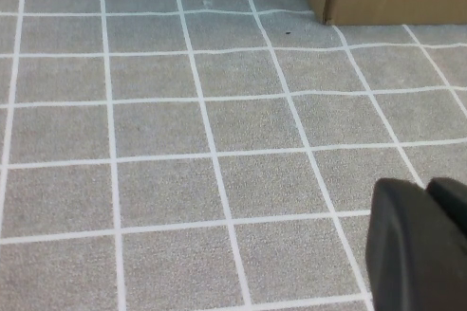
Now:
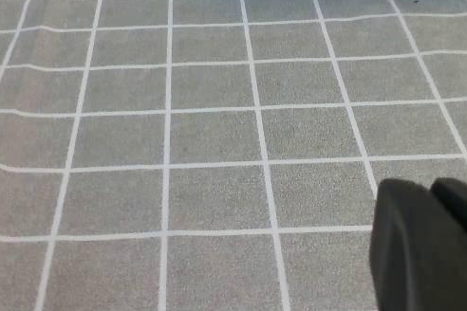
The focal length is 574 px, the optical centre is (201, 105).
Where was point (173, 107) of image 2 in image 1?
[11, 161]
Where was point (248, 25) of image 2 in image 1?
[109, 56]
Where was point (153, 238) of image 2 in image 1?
out of view
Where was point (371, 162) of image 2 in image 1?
[235, 226]
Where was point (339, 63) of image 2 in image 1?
[207, 104]
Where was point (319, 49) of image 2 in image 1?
[186, 87]
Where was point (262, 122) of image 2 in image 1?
[117, 179]
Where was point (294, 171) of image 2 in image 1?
[150, 240]
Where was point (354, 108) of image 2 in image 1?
[220, 159]
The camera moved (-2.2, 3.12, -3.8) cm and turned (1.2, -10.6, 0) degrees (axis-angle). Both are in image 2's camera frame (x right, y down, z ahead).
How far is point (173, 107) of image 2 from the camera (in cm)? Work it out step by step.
Match in image 1: (11, 161)
Lens distortion: small
Without the rotation = (11, 161) rotated by (-1.2, 10.6, 0) degrees = (123, 171)
Parallax in y = 171 − 107 = 64 px
Pixels from centre = 171 − 105 = 66 px
Depth = (focal length × move down − pixels from centre × move ahead) ÷ parallax = (574 × 3.12 − 66 × (-3.8)) ÷ 64 = (1790.88 − (-250.8)) ÷ 64 = 2041.68 ÷ 64 = 31.9 cm
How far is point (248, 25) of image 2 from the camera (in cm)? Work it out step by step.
Match in image 1: (109, 56)
Lens distortion: small
Without the rotation = (109, 56) rotated by (-1.2, 10.6, 0) degrees = (216, 69)
Parallax in y = 69 − 25 = 44 px
Pixels from centre = 69 − 105 = -36 px
Depth = (focal length × move down − pixels from centre × move ahead) ÷ parallax = (574 × 3.12 − (-36) × (-3.8)) ÷ 44 = (1790.88 − 136.8) ÷ 44 = 1654.08 ÷ 44 = 37.6 cm
